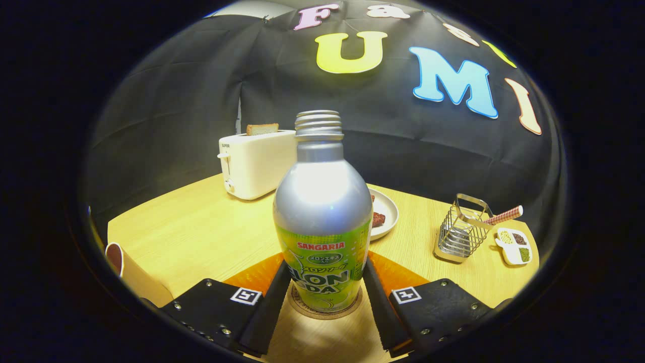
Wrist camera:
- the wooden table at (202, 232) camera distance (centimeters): 27
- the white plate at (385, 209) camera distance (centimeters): 31
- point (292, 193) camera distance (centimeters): 8
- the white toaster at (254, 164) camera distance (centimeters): 37
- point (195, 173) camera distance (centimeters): 66
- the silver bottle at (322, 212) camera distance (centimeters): 8
